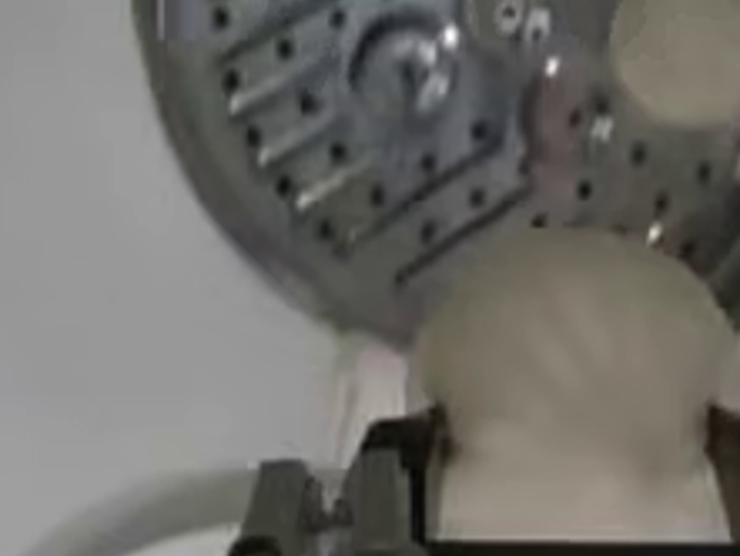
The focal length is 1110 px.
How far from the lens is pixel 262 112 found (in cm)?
43.6

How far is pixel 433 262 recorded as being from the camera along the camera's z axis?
0.446m

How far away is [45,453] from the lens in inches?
22.37

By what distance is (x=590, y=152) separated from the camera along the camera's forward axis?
45.7cm

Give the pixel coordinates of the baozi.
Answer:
(574, 383)

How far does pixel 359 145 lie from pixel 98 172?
0.607ft

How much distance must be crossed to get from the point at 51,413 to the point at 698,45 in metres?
0.353

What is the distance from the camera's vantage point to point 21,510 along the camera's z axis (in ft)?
1.857

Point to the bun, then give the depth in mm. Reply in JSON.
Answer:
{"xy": [691, 31], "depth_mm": 431}

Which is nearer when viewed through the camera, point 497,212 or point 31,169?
point 497,212

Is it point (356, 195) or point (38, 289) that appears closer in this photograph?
point (356, 195)

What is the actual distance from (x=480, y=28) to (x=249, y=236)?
0.127m

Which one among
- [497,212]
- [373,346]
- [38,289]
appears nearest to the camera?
[373,346]

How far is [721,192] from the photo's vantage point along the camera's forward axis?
46.2cm

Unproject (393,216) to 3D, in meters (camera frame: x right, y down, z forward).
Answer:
(0.010, -0.025, 0.445)

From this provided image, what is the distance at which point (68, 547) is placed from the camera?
56.8 centimetres

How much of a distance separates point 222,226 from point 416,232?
0.077 m

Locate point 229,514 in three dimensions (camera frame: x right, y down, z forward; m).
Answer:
(-0.067, 0.116, 0.578)

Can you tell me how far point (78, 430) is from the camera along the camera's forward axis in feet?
1.870
